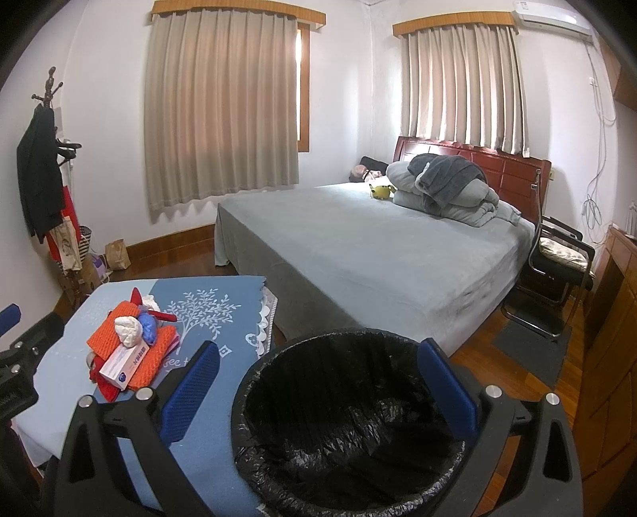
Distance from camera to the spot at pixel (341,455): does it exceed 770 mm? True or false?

False

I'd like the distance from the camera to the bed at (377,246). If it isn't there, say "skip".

939 mm

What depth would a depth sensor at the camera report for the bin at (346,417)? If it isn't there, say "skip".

414 mm

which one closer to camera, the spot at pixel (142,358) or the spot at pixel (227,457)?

The spot at pixel (227,457)

